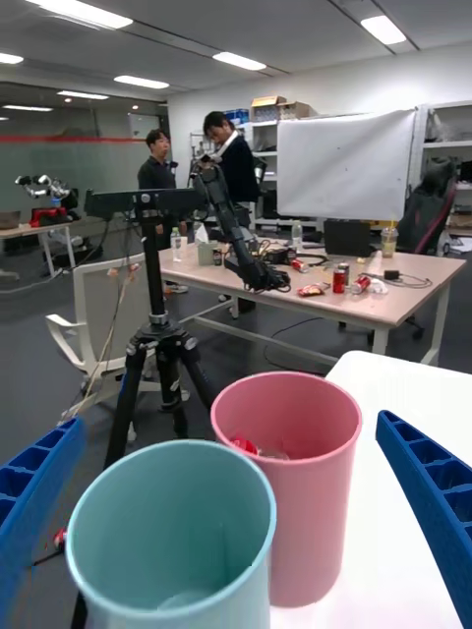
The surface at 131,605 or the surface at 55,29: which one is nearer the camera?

the surface at 131,605

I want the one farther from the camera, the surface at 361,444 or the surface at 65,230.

the surface at 65,230

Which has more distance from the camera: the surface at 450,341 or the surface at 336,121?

the surface at 336,121

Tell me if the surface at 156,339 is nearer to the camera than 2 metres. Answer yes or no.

yes

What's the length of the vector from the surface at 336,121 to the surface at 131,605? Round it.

6.5 metres

